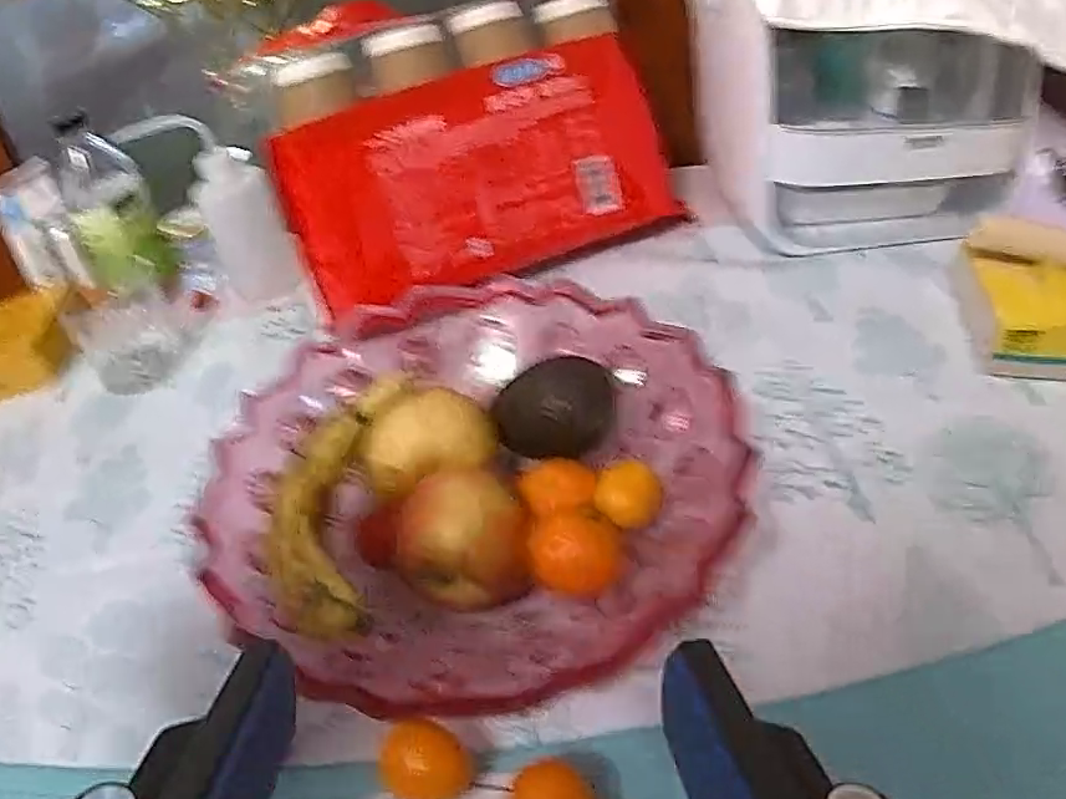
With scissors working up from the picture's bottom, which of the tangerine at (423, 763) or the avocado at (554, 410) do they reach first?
the tangerine

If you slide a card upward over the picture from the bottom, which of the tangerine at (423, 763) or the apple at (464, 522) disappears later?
the apple

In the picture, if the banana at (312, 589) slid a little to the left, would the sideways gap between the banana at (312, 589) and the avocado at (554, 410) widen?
yes

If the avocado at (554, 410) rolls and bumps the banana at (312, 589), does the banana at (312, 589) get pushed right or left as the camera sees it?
left

